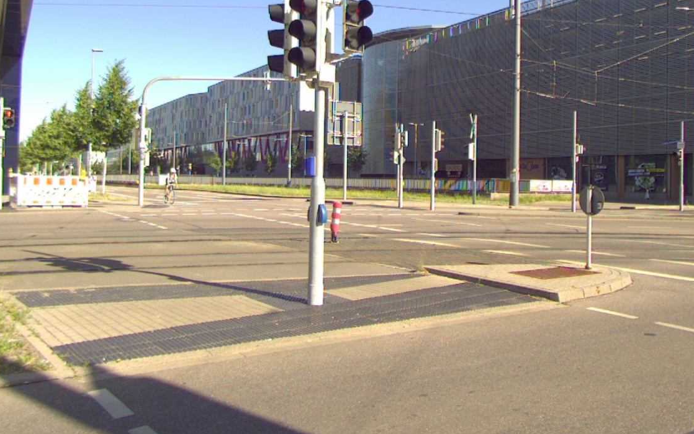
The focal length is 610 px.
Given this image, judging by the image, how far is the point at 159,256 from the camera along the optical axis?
9.38m

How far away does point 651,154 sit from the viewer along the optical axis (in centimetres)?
6299

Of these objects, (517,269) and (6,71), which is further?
(6,71)

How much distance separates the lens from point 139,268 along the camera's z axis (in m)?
8.08

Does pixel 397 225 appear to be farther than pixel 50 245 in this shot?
Yes

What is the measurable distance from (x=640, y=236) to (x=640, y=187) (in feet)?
180

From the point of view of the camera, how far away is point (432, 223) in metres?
17.1

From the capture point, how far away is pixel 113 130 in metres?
32.5

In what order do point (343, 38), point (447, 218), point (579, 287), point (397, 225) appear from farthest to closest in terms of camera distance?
1. point (447, 218)
2. point (397, 225)
3. point (579, 287)
4. point (343, 38)

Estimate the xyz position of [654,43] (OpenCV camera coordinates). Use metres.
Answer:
(32.75, -17.82, 65.14)

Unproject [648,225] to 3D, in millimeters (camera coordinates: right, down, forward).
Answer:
(8863, 202, 18368)

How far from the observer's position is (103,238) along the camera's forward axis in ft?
39.3

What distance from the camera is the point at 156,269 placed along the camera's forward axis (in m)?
8.11

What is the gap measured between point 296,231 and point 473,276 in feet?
21.5

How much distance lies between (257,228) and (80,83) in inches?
1269

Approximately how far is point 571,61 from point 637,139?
16.0 meters

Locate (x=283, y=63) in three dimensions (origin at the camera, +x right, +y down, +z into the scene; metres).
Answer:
(-0.68, -1.57, 6.41)

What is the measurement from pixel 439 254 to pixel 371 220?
725 cm

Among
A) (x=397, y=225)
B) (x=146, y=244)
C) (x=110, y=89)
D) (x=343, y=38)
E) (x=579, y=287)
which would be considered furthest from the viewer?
(x=110, y=89)

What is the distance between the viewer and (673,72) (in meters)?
60.2

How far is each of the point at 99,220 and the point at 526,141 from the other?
6723cm

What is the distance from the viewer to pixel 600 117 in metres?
67.4

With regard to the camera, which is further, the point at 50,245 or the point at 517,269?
the point at 50,245
